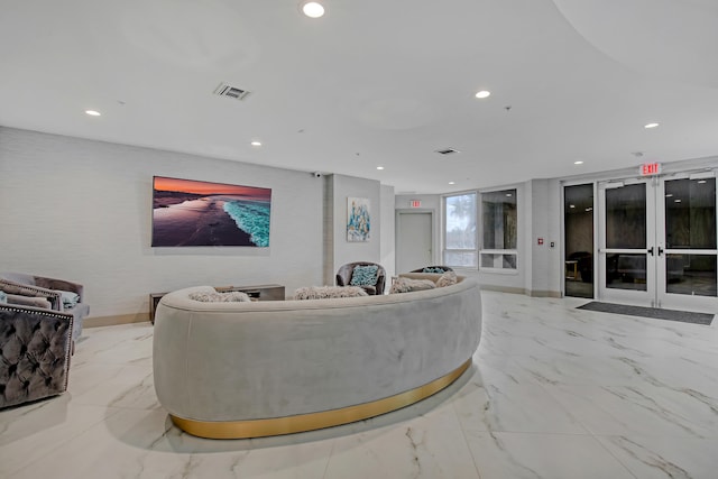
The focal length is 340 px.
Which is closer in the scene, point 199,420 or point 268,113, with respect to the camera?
point 199,420

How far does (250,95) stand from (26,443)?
3061 millimetres

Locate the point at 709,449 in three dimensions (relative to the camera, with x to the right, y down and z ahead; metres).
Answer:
(2.05, 1.23, 1.98)

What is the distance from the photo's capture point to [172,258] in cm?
524

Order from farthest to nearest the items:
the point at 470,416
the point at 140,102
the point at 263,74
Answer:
1. the point at 140,102
2. the point at 263,74
3. the point at 470,416

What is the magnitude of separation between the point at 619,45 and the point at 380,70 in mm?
1640

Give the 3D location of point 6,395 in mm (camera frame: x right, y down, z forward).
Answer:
(-2456, 1086, 2355)

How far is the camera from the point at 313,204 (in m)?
6.84

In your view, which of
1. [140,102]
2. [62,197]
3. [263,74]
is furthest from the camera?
[62,197]

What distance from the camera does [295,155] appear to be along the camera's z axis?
5484mm

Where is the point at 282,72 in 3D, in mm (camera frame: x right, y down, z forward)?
(-649, -1412, 2857)

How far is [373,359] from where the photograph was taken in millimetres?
2154

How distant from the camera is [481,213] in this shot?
890 centimetres

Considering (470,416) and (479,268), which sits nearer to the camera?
(470,416)

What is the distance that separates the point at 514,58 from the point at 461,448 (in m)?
2.76

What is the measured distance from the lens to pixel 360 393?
2143mm

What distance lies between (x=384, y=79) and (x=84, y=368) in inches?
152

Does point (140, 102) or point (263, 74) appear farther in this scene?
point (140, 102)

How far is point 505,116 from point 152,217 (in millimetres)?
5010

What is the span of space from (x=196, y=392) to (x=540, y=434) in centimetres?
209

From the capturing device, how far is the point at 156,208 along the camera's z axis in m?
5.07

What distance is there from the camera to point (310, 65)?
2748 mm

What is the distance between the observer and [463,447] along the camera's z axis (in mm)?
1980
